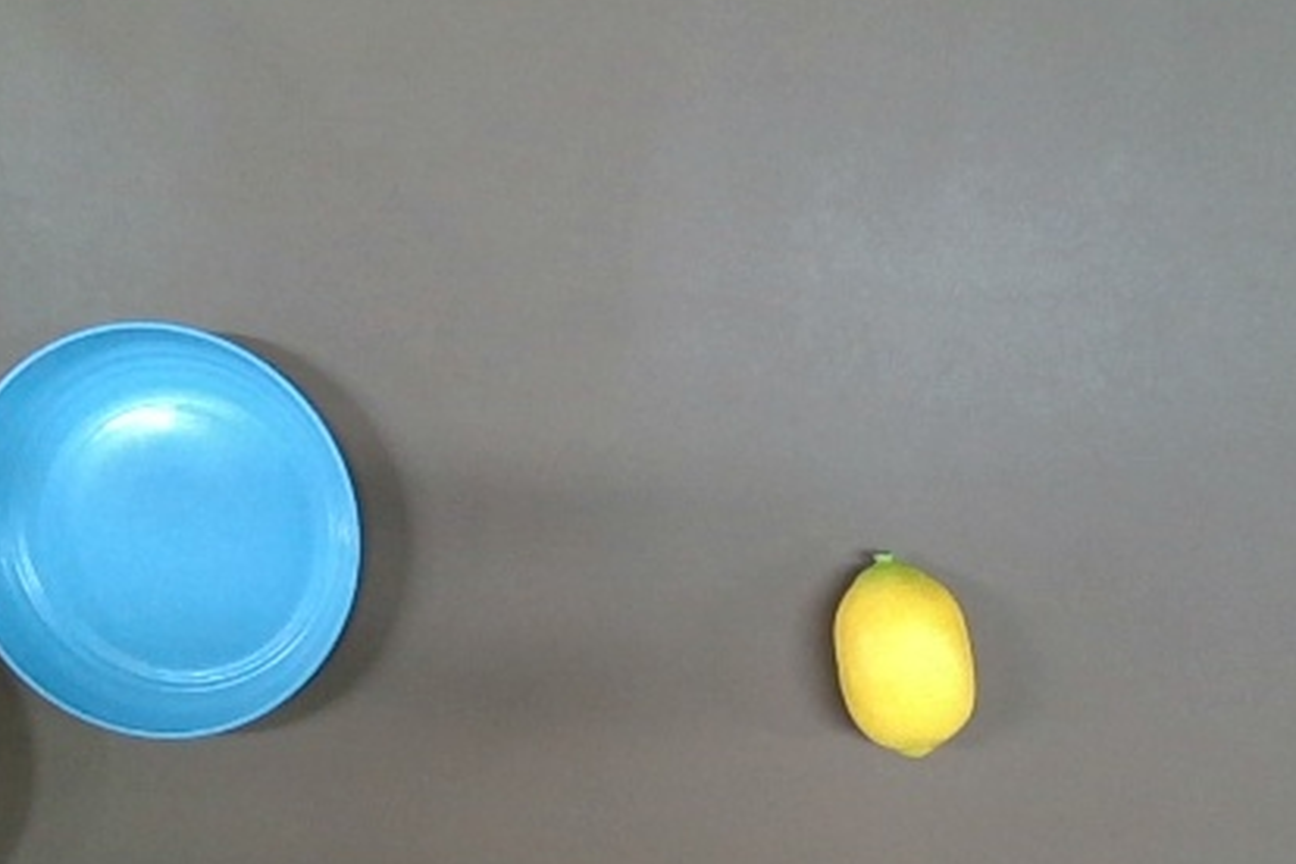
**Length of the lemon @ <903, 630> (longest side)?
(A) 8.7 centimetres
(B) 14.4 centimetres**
A

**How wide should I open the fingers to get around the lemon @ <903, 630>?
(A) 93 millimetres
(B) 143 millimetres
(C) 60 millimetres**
C

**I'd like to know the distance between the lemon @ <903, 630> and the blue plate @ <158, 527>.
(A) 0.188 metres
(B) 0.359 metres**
B

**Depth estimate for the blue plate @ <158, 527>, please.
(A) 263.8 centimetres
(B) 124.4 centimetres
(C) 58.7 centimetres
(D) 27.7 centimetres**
C

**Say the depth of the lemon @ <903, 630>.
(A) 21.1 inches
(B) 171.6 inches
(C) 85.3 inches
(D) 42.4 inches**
A

